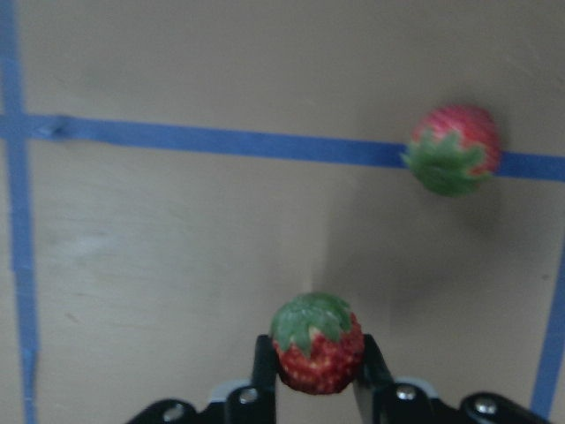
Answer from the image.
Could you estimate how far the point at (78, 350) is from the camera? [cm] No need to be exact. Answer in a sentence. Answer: The distance between the camera and the point at (78, 350) comes out to 19 cm.
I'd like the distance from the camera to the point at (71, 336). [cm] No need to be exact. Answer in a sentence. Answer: Relative to the camera, the point at (71, 336) sits at a depth of 19 cm.
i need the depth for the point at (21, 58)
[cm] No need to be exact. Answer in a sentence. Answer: The point at (21, 58) appears at a camera distance of 16 cm.
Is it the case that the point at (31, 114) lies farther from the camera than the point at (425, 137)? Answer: yes
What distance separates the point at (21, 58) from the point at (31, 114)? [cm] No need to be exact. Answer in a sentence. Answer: The point at (21, 58) and the point at (31, 114) are 2 cm apart.
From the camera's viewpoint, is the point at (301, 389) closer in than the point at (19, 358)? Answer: yes
